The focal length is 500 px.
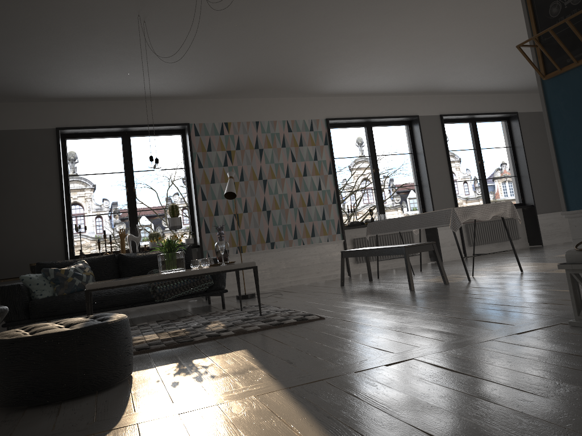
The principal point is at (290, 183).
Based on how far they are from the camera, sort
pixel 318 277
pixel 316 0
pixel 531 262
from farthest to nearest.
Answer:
pixel 318 277
pixel 531 262
pixel 316 0

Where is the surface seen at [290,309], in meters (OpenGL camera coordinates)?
(-0.01, -1.23, -4.91)

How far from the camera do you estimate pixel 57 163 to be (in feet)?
22.5

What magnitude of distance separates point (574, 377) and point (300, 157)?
6452 mm

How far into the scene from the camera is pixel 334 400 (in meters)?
1.92

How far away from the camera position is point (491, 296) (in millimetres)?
4049

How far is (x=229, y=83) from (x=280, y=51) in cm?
119

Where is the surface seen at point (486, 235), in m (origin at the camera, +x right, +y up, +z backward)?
(3.65, -0.97, -9.40)

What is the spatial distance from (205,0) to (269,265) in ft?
13.7

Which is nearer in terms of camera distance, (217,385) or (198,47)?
(217,385)

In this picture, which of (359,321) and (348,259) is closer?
(359,321)

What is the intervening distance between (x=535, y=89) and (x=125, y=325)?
9.38m

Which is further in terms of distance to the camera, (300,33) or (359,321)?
(300,33)

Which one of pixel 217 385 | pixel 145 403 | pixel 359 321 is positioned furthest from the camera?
pixel 359 321

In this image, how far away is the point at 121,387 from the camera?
8.46 ft

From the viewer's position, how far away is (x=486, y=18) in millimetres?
6041

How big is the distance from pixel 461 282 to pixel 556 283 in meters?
1.12

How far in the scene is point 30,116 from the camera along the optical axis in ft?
22.5

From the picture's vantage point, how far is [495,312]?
331cm

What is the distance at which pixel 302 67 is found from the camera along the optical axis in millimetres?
6907

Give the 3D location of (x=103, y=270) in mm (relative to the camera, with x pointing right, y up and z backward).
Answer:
(-2163, -1004, -5807)

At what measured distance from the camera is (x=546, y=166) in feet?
32.5

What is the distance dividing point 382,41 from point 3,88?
4.78 m
